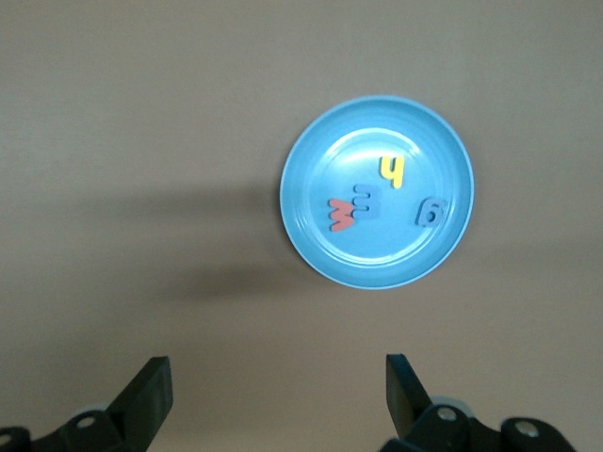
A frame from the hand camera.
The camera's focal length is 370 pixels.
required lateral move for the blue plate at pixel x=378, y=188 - Right
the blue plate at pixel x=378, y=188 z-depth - 0.394 m
